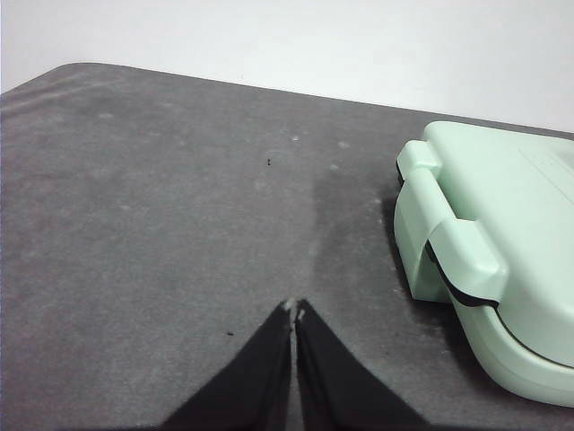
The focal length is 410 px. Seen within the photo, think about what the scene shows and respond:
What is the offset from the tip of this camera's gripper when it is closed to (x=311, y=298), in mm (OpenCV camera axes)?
(12, 29, 168)

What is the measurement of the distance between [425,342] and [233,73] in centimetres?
55.5

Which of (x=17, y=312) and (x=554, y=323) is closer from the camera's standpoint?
(x=554, y=323)

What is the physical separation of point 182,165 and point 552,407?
0.368 meters

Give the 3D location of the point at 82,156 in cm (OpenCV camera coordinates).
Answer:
(-21.4, -6.0, 41.6)

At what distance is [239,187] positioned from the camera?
407mm

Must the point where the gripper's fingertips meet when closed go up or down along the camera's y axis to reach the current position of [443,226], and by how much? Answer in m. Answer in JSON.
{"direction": "up", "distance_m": 0.023}

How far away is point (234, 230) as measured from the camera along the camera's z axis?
347 mm

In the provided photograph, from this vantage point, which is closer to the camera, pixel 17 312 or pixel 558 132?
pixel 17 312

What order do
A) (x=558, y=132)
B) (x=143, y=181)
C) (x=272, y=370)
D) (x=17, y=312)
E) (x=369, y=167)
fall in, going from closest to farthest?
(x=272, y=370), (x=17, y=312), (x=143, y=181), (x=369, y=167), (x=558, y=132)

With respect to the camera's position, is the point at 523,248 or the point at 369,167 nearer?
the point at 523,248

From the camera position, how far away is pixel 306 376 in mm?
99

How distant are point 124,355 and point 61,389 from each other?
34mm

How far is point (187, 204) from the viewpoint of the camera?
370 millimetres

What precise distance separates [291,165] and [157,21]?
0.370m

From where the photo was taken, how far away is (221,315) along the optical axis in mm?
267

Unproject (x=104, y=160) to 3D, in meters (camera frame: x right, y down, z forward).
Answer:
(-0.192, -0.057, 0.416)

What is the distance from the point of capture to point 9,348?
22.7 centimetres

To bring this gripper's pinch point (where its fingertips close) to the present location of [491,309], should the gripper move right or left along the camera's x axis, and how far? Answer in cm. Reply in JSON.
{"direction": "right", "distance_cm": 10.7}

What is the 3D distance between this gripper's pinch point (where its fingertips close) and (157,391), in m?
0.137

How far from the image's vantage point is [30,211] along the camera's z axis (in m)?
0.331

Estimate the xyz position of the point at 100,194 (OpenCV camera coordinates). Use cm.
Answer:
(-17.1, -1.9, 36.4)

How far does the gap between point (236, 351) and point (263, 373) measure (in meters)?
0.175

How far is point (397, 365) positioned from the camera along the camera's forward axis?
0.829ft

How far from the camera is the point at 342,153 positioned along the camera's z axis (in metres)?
0.507

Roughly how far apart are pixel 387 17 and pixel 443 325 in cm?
51.6

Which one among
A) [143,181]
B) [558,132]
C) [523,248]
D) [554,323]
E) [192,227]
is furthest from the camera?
[558,132]
